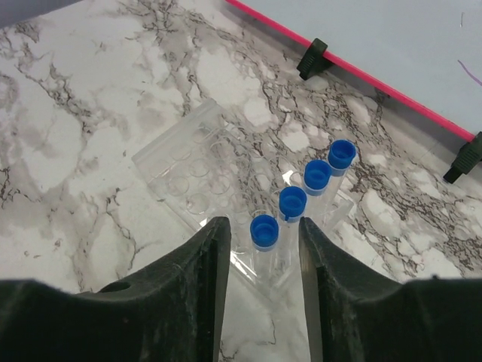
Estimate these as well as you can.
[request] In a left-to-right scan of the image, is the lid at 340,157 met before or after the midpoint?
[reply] after
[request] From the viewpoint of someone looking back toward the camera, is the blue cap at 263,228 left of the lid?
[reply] no
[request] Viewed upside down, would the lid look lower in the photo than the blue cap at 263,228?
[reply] yes
